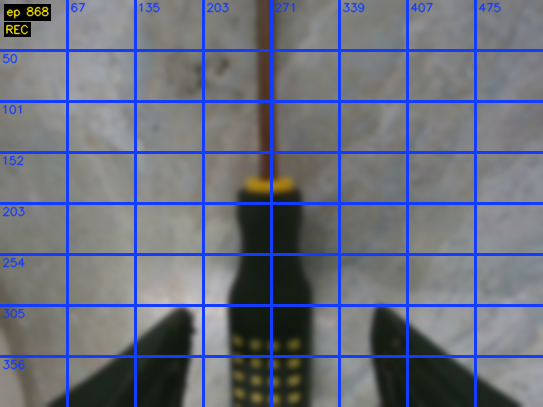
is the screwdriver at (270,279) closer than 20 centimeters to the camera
Yes

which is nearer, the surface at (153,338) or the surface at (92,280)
The surface at (153,338)

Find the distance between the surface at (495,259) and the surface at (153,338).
10.1 centimeters

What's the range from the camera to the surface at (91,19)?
10.1 centimeters

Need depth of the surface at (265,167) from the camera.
9.6 centimeters

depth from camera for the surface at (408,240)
10.5 centimeters

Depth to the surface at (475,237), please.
10.2 centimeters

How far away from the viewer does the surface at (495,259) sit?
10.2 centimeters

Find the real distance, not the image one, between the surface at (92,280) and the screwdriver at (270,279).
7.5 centimeters

